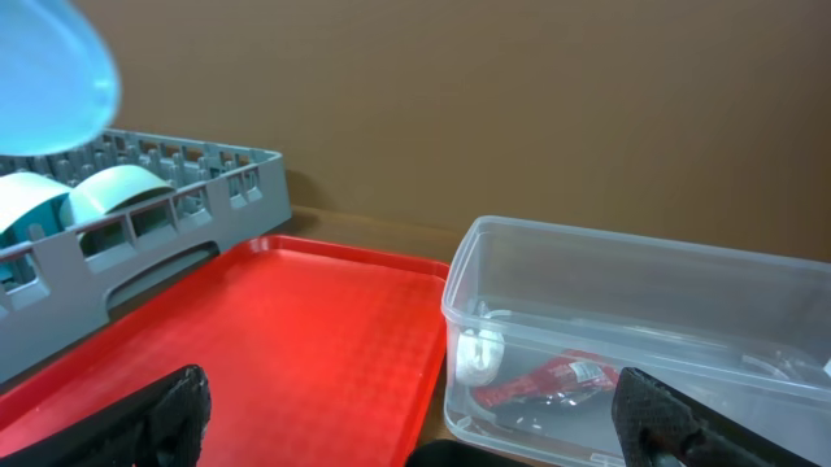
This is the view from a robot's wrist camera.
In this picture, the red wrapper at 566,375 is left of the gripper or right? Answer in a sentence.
The red wrapper at 566,375 lies to the gripper's right.
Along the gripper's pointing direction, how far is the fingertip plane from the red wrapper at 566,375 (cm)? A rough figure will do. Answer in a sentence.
Projected onto the approach axis, the distance from the fingertips to the red wrapper at 566,375 comes to 16 centimeters.
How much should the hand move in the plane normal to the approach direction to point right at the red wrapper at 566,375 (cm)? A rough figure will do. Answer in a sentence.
To line the gripper up with the red wrapper at 566,375 in its own frame, it should move 11 centimeters right and 14 centimeters down.
